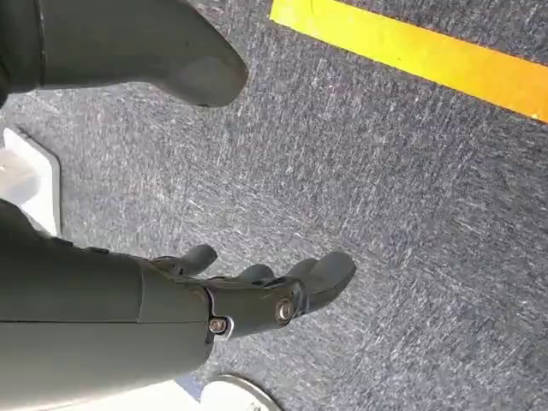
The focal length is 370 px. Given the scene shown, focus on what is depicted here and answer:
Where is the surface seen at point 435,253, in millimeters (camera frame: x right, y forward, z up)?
(293, 693, -87)

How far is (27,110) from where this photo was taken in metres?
1.149

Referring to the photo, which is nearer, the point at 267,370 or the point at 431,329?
the point at 431,329

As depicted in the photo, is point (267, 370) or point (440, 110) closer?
point (440, 110)

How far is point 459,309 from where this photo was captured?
0.714 meters

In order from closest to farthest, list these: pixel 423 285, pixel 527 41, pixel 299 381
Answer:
1. pixel 527 41
2. pixel 423 285
3. pixel 299 381

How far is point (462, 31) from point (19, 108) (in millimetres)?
1272

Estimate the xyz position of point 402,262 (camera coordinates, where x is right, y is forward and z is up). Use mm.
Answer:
(248, 731, -111)

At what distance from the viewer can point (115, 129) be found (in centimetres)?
98.1

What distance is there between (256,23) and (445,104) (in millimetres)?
359

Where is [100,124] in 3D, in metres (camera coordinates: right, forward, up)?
(-0.483, 1.001, 0.225)

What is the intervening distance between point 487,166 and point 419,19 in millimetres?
248

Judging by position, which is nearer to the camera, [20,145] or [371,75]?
[371,75]

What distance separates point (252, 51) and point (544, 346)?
2.447 feet

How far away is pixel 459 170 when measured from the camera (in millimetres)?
619

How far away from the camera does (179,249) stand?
1051 millimetres

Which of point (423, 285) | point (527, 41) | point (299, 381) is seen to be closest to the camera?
point (527, 41)

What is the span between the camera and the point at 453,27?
0.547 meters

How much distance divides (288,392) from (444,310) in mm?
562

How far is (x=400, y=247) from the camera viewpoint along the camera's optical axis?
2.366 feet

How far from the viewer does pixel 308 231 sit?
0.811 metres

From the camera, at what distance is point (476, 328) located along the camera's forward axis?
2.337 feet

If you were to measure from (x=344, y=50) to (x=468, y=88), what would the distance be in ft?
0.663
